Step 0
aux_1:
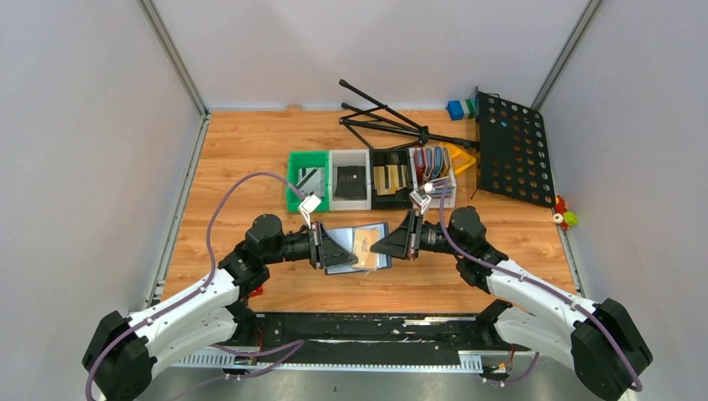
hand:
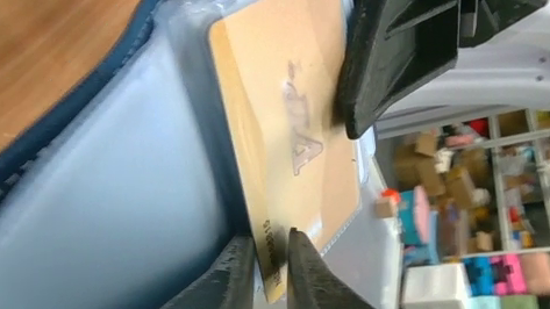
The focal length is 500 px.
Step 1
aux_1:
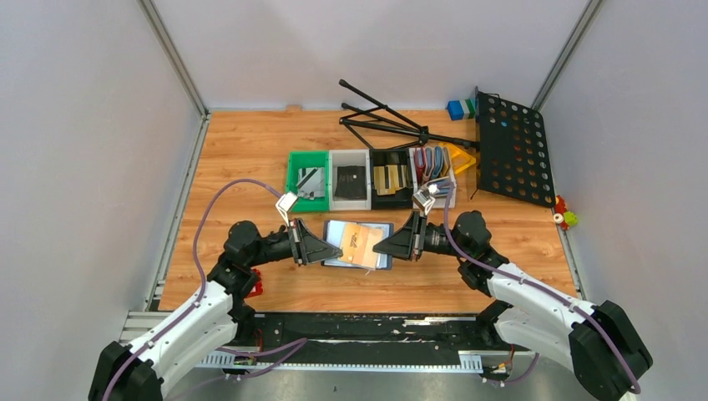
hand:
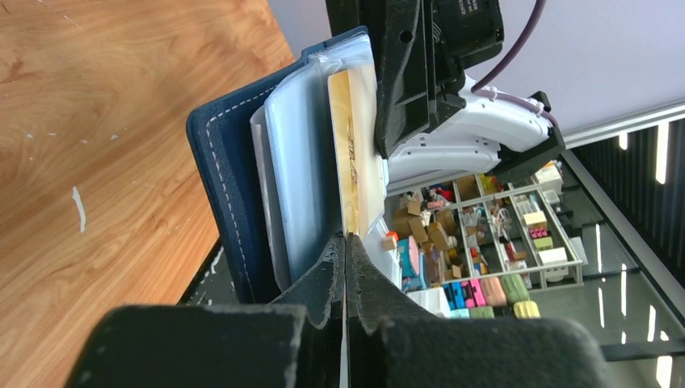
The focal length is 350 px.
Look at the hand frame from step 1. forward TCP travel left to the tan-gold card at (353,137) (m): 0.04
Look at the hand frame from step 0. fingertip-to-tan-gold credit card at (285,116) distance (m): 0.04
